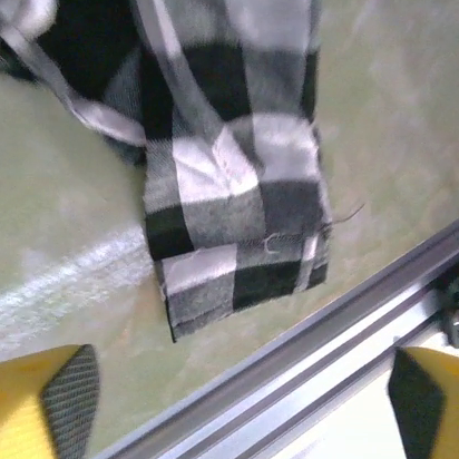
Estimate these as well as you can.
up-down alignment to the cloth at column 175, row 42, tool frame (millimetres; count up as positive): 43
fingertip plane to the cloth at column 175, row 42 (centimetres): 11.8
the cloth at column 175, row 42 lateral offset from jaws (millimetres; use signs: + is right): -29
